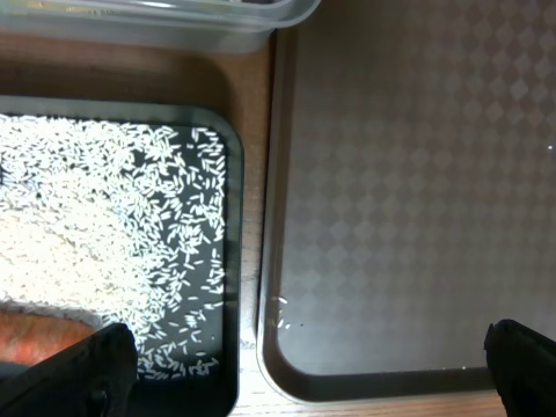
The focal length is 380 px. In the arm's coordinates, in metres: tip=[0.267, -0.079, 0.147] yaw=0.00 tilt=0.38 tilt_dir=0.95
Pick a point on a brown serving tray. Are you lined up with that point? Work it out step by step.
Brown serving tray: at (472, 111)
Going straight down, the gripper lands at: (252, 225)
Error right in the picture ≈ 0.153 m
Error up in the picture ≈ 0.077 m
Picture right, in the arm's axes = (cos(yaw), sin(yaw)) = (cos(0.00), sin(0.00)) = (1.000, 0.000)
Picture up, in the arm's axes = (-sin(yaw), cos(yaw)) = (0.000, 1.000)
Move = error right × picture right + error up × picture up = 0.153 × (1.000, 0.000) + 0.077 × (0.000, 1.000) = (0.153, 0.077) m
New position = tip + move = (0.267, -0.079) + (0.153, 0.077) = (0.420, -0.002) m
Distance to move = √(0.153² + 0.077²) = 0.171 m
Lined up (within 0.02 m)? 0.171 ≥ 0.02, so no
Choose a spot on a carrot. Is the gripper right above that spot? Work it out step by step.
Carrot: at (6, 336)
Going straight down, the gripper lands at: (252, 225)
Error right in the picture ≈ -0.138 m
Error up in the picture ≈ -0.055 m
Picture right, in the arm's axes = (cos(yaw), sin(yaw)) = (cos(0.00), sin(0.00)) = (1.000, 0.000)
Picture up, in the arm's axes = (-sin(yaw), cos(yaw)) = (0.000, 1.000)
Move = error right × picture right + error up × picture up = -0.138 × (1.000, 0.000) + (-0.055) × (0.000, 1.000) = (-0.138, -0.055) m
New position = tip + move = (0.267, -0.079) + (-0.138, -0.055) = (0.129, -0.134) m
Distance to move = √((-0.138)² + (-0.055)²) = 0.149 m
Lined up (within 0.02 m)? 0.149 ≥ 0.02, so no
